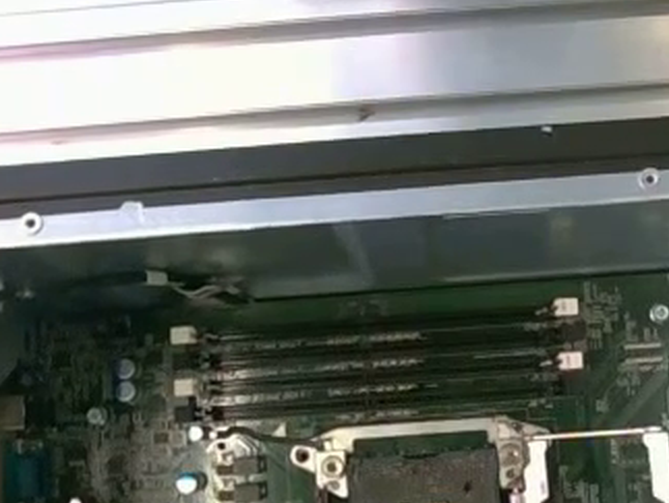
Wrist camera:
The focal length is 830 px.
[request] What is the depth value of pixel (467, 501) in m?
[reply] roughly 0.307 metres
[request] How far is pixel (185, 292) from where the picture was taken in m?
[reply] roughly 0.319 metres
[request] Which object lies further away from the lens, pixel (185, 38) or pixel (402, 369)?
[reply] pixel (185, 38)
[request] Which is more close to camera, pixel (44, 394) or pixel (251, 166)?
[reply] pixel (251, 166)
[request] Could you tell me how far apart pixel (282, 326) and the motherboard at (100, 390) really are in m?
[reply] roughly 0.078 metres
